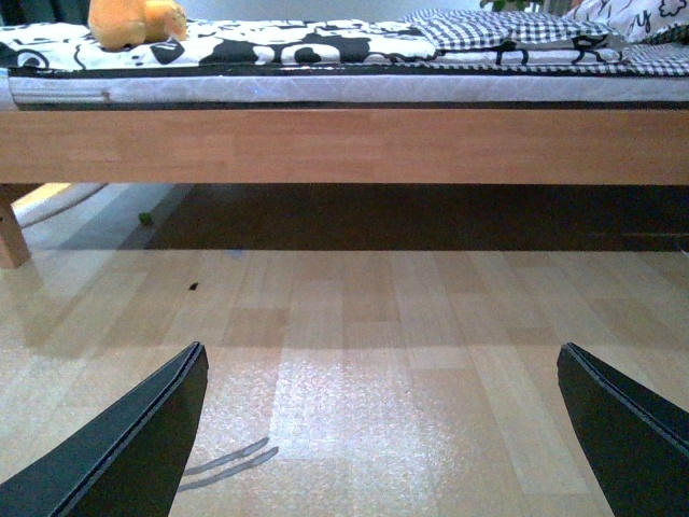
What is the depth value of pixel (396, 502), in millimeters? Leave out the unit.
609
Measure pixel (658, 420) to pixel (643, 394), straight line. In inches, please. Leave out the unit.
0.3
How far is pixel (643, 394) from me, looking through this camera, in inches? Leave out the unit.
3.2
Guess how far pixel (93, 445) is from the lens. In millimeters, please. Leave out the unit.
69
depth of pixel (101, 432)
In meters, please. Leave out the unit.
0.073
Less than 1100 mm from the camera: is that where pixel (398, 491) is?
Yes.
